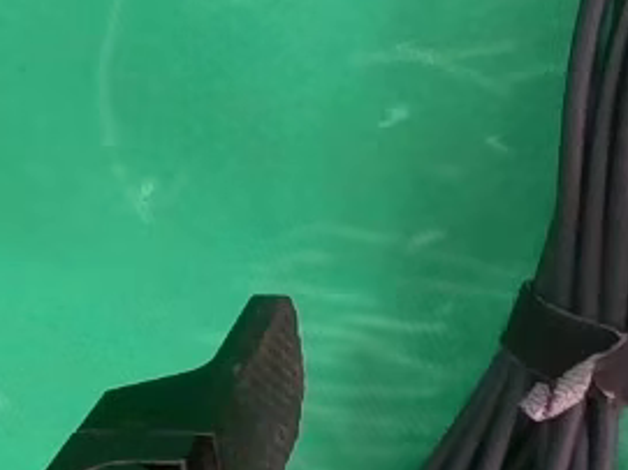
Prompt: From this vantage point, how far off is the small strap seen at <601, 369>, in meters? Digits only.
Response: 0.158

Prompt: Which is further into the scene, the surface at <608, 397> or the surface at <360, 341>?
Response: surface at <360, 341>

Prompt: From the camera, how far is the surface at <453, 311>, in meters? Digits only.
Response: 0.189

